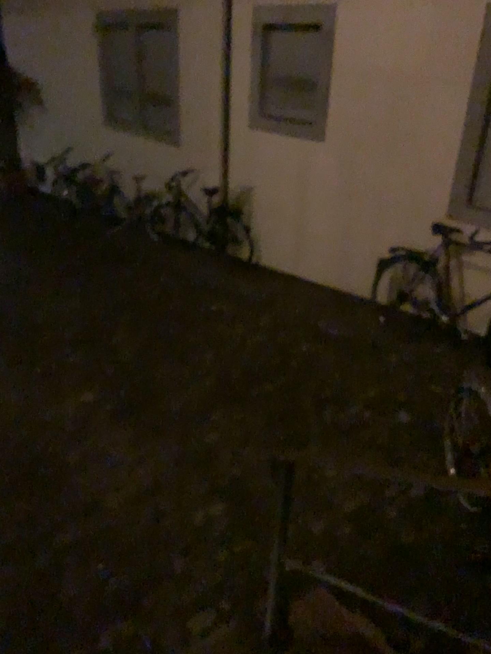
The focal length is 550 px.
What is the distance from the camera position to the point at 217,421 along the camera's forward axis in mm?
3615

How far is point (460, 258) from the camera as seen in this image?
178 inches

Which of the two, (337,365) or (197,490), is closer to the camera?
(197,490)

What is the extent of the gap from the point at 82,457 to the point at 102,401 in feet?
2.04

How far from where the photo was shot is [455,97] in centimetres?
418

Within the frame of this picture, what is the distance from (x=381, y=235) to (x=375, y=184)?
1.49 feet

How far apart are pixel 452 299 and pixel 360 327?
79 cm

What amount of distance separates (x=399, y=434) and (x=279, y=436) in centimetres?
74

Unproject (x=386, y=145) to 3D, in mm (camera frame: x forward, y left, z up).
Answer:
(4715, -1206, 1485)

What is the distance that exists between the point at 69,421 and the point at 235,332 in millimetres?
1699

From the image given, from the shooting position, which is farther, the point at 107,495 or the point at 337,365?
the point at 337,365

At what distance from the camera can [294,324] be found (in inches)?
195

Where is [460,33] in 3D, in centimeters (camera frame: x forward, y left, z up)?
(402, -157, 208)

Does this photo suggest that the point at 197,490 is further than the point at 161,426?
No

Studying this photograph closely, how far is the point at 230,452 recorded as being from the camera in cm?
332

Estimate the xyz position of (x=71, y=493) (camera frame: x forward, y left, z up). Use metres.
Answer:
(2.97, 0.93, -0.93)

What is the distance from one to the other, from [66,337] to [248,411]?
1.88 metres

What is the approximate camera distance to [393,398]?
3.83m

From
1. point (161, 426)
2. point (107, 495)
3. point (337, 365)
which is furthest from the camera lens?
point (337, 365)

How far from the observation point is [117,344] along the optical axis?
4.59 metres

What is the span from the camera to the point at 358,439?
3379mm

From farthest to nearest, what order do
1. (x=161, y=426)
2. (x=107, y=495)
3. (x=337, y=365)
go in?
(x=337, y=365) → (x=161, y=426) → (x=107, y=495)

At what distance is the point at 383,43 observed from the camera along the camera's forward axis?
452cm
